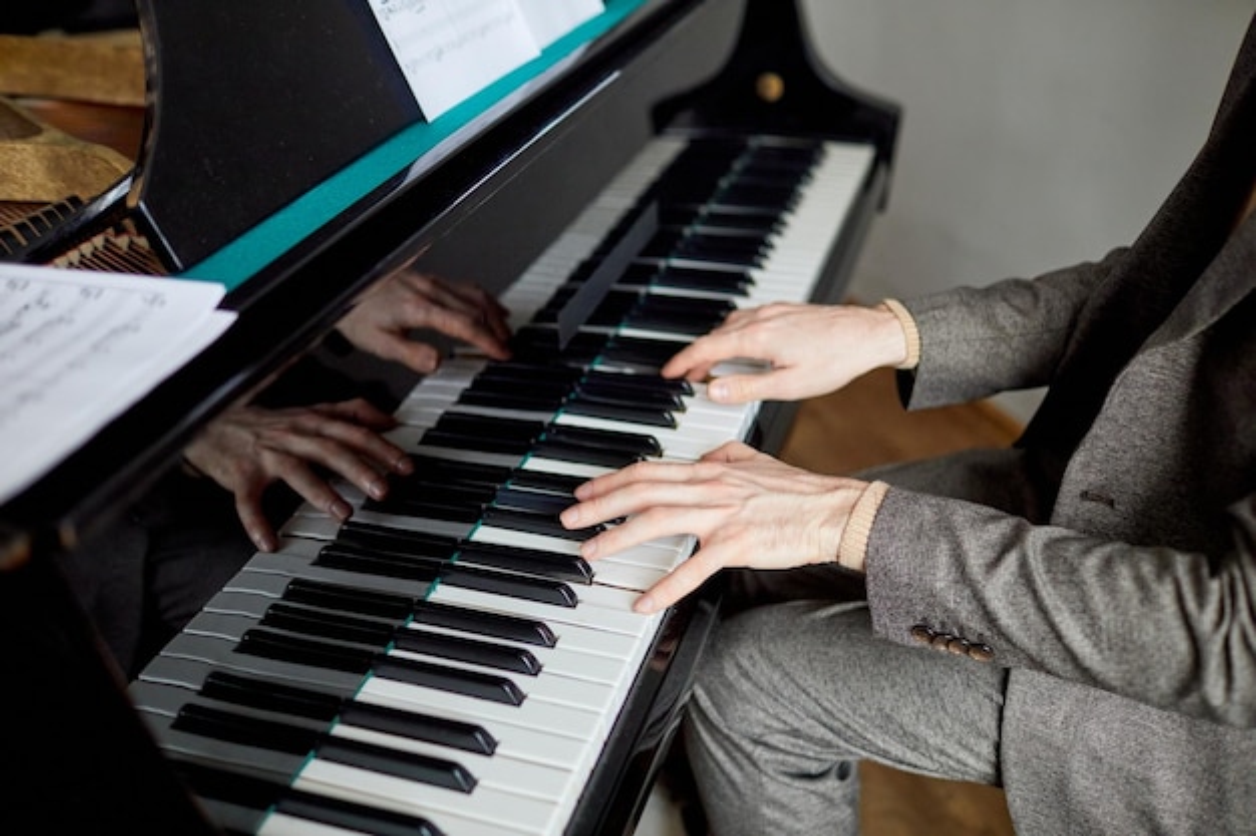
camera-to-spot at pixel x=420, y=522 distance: 97.2 centimetres
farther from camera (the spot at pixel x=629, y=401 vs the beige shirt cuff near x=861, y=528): the spot at pixel x=629, y=401
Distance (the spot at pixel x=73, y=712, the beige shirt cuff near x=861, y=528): 49.0 centimetres
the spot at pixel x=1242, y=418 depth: 90.7 centimetres
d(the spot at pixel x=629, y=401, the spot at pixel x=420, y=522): 20.9 centimetres
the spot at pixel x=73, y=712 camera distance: 71.9 centimetres
